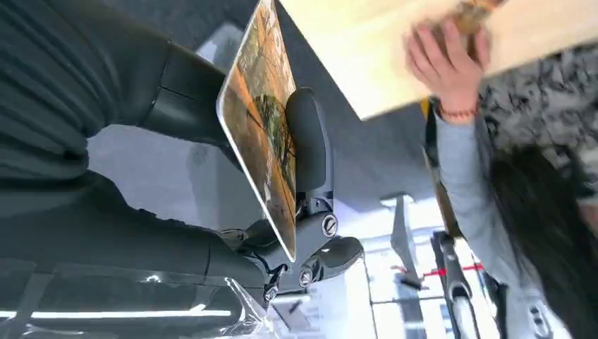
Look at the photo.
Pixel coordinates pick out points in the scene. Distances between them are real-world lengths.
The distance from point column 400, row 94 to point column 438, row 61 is 12.3 centimeters.
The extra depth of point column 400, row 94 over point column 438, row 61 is 12.3 centimeters.
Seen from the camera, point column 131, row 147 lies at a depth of 194.5 centimeters.
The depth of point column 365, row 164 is 257.7 centimeters.
